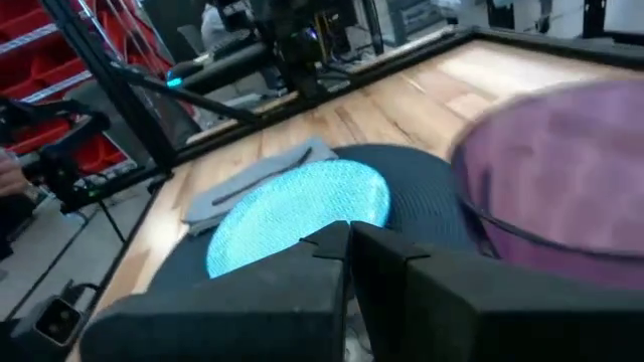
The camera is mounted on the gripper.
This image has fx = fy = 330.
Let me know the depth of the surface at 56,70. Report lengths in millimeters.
2366
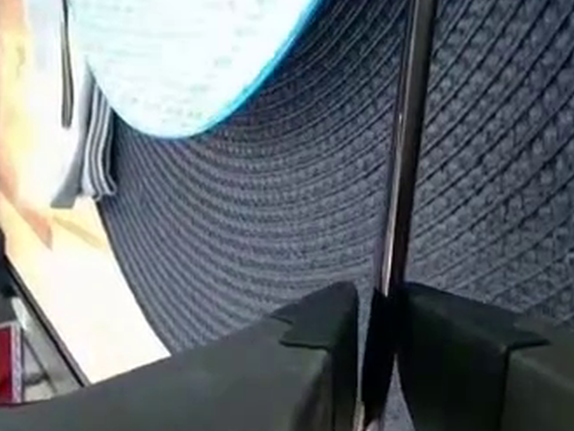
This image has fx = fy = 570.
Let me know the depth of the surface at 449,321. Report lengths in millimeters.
75
